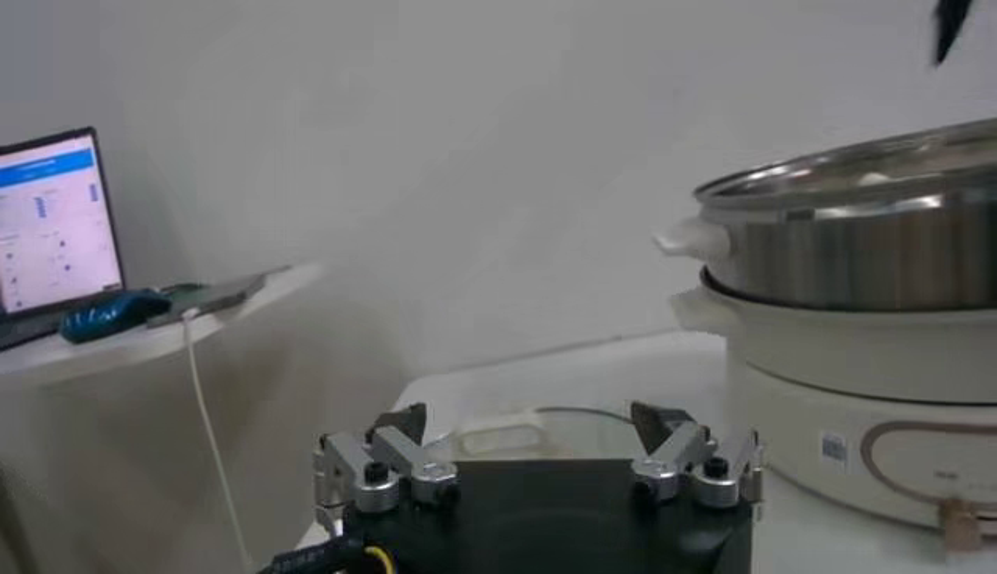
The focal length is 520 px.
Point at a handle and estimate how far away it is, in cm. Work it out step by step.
Location: (697, 239)
Opposite edges: (663, 233), (731, 244)
Span in pixels = sqrt((731 - 663)^2 + (244 - 233)^2) = 69 px
Actual span ≈ 5.2 cm
Distance = focal length * actual span / span in pixels = 520 * 5.2 / 69 = 39.2 cm
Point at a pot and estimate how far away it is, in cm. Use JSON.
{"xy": [852, 228], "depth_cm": 27.7}
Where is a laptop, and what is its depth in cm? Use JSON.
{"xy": [59, 262], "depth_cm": 72.8}
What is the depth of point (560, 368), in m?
0.71
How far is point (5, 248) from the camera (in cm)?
73.2
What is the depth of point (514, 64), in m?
0.69
